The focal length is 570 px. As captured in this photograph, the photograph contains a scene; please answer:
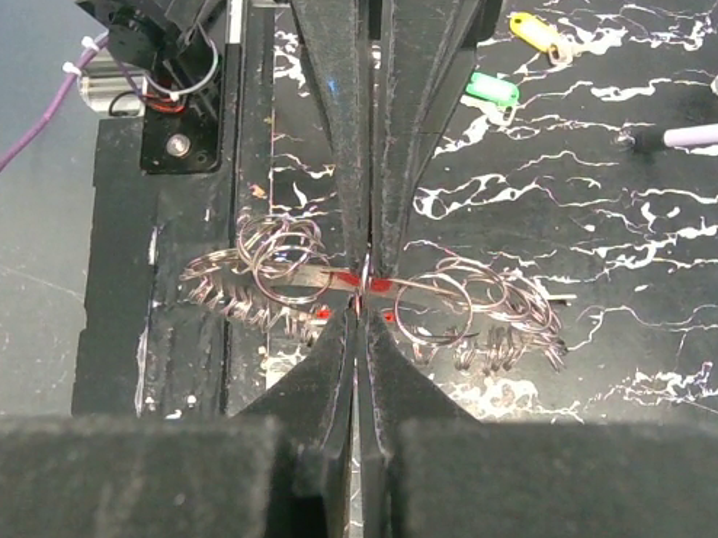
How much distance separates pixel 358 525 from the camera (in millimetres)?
84

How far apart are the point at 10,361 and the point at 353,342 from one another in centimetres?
45.0

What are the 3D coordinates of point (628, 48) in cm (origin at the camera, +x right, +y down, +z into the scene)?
(23.5, -19.2, 48.4)

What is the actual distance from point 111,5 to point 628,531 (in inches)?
17.03

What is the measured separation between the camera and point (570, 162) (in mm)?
464

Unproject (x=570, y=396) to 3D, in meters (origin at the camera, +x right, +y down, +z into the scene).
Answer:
(0.157, 0.094, 0.423)

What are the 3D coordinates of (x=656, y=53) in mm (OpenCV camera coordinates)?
(258, -187, 481)

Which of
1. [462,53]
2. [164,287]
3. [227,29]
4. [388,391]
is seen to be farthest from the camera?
[227,29]

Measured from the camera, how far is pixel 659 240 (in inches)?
17.50

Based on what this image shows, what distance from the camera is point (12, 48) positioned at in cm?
53.4

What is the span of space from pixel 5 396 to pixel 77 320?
8.0 cm

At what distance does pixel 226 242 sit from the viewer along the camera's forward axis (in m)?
0.476

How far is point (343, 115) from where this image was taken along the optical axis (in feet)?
0.426

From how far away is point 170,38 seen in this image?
0.396 meters

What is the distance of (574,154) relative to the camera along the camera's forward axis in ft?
1.528

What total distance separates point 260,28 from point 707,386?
0.477 meters

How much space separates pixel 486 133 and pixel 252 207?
208mm

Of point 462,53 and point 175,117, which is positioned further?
point 175,117

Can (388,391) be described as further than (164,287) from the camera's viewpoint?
No

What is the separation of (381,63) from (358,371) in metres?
0.067

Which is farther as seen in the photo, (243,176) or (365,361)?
(243,176)

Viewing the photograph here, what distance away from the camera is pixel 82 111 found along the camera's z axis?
51.2 centimetres

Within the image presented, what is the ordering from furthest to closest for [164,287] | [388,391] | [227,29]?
[227,29] > [164,287] > [388,391]
